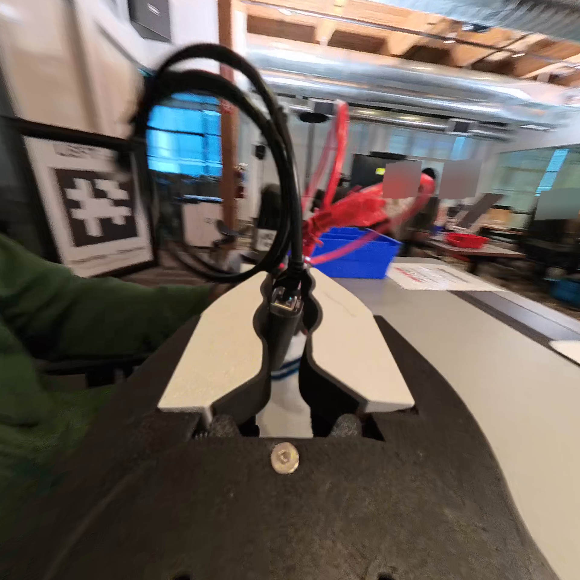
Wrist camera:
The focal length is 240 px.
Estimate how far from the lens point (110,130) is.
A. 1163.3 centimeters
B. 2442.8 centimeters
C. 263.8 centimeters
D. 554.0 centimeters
C

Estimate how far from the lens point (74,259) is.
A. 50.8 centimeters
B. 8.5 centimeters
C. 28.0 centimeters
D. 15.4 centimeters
A

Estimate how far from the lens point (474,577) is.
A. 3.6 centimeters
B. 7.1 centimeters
A

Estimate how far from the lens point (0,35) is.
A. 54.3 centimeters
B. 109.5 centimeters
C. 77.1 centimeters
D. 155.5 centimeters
D

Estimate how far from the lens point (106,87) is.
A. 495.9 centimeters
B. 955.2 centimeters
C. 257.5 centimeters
C

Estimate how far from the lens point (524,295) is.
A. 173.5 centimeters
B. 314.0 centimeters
B

